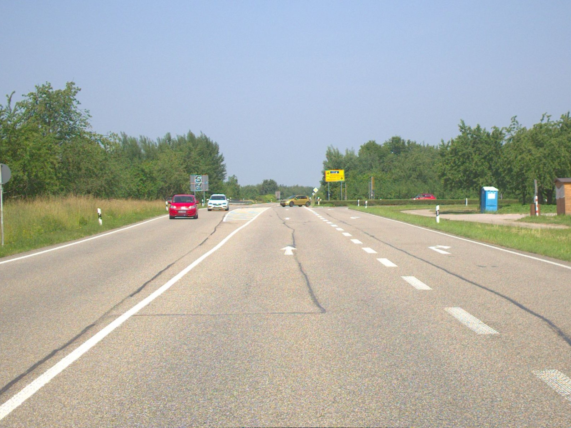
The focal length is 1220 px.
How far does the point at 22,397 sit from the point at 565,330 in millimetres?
6895

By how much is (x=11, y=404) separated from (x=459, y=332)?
608cm

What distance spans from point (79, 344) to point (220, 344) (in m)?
1.47

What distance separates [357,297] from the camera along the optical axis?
1845 cm

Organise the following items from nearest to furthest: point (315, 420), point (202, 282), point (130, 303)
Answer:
point (315, 420) < point (130, 303) < point (202, 282)

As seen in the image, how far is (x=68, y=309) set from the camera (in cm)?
1687

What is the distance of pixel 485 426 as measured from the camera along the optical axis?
827 cm

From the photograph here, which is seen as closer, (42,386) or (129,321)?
(42,386)

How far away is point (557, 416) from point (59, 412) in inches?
140

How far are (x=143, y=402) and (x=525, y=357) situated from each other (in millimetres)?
4136

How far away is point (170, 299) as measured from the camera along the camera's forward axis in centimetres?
1851

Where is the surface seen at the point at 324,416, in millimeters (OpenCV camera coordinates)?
(275, 1406, 8558)

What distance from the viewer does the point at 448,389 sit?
31.9ft

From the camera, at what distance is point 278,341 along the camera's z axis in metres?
12.9

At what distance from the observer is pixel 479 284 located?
68.1ft

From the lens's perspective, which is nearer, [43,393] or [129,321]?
[43,393]

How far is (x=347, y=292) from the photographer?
19227 millimetres

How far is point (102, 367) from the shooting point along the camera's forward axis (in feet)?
36.6

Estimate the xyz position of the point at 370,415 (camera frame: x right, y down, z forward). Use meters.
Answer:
(0.60, 1.41, 8.60)

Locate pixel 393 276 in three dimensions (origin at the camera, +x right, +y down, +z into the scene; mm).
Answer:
(2026, 1170, 22853)

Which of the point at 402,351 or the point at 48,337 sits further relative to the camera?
the point at 48,337

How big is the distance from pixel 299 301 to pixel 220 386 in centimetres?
765

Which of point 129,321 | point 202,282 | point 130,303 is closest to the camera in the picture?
point 129,321
